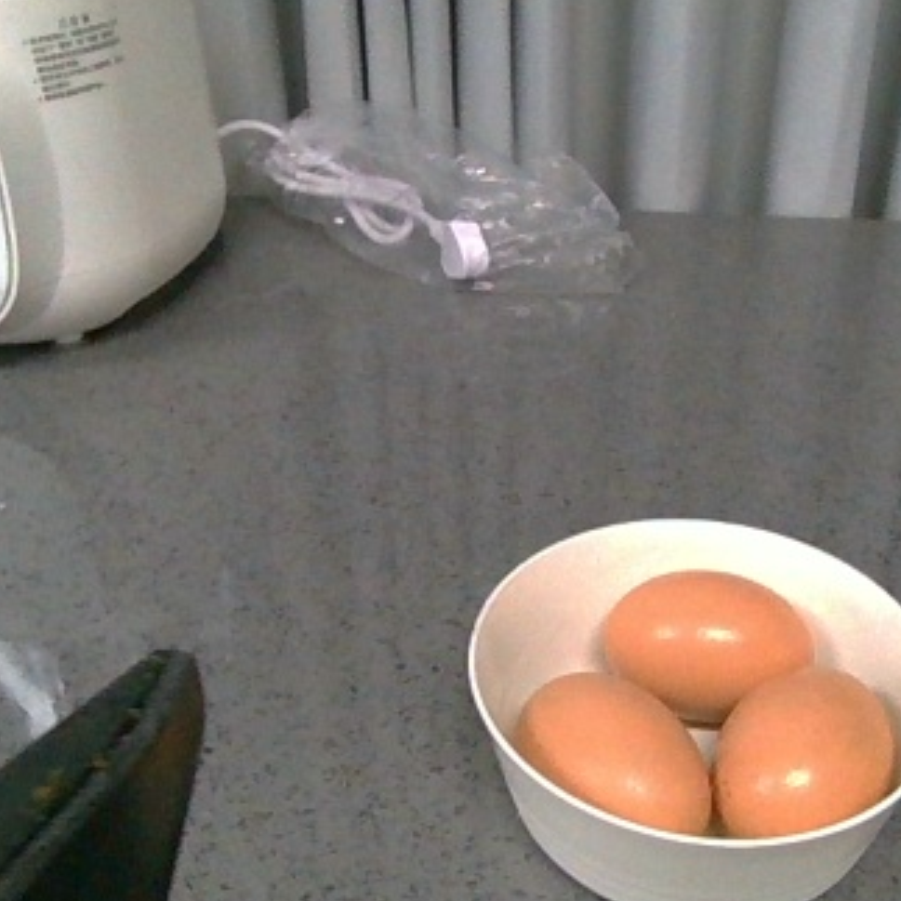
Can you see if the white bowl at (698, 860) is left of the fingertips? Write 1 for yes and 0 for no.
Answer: 0
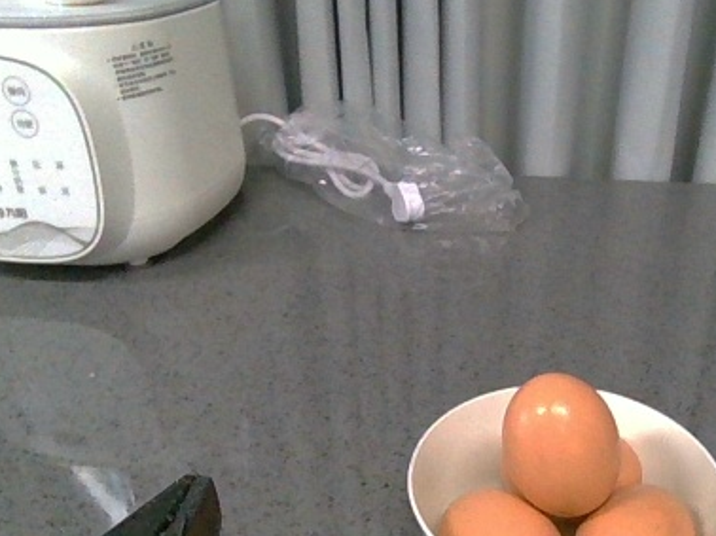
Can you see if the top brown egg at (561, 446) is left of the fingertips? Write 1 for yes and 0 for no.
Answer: 0
